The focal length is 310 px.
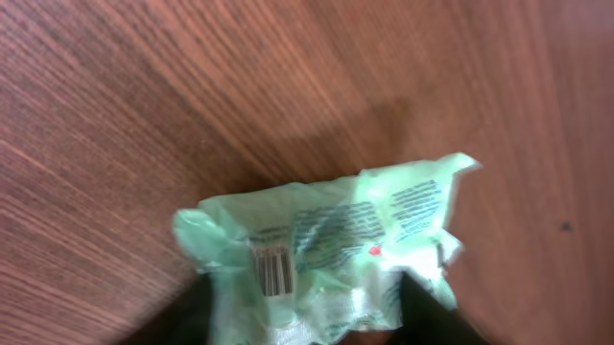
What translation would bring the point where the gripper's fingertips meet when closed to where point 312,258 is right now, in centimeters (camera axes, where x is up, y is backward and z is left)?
(0.5, -0.8, -0.2)

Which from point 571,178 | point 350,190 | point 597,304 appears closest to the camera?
point 350,190

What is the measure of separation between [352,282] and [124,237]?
8.3 centimetres

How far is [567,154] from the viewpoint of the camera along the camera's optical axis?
20.9 cm

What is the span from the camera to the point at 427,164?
0.124 m

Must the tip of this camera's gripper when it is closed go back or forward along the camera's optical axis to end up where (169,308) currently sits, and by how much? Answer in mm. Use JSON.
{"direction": "back", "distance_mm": 27}

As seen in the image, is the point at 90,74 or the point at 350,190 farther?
the point at 350,190

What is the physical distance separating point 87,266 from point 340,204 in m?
0.092

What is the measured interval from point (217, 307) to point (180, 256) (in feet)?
0.122

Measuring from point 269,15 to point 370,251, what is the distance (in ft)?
0.292

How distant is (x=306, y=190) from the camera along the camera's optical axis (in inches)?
4.65

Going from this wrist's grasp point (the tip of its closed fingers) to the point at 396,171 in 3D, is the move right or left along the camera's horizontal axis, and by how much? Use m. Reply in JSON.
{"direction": "right", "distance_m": 0.036}

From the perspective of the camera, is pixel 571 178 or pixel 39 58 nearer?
pixel 39 58

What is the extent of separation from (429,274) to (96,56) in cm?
13.7

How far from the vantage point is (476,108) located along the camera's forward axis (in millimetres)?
161

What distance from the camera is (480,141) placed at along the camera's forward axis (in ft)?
0.557

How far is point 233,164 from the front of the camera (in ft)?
0.389

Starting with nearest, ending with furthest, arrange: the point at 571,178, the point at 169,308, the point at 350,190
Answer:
the point at 169,308
the point at 350,190
the point at 571,178

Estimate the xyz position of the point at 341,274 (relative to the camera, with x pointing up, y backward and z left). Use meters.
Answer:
(-0.034, -0.104, -0.011)

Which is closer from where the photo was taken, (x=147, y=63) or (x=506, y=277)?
(x=147, y=63)

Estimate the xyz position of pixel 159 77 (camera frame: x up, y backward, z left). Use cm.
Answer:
(3.1, -9.9, 4.8)

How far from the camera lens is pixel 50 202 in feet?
0.323

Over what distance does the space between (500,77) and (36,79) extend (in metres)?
0.192

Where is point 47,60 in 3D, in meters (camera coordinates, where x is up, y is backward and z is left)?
(0.032, -0.087, 0.074)

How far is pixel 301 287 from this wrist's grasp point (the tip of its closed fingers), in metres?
0.006

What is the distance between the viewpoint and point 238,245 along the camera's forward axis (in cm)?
10.3

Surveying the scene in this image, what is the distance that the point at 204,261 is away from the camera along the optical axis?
0.112 m
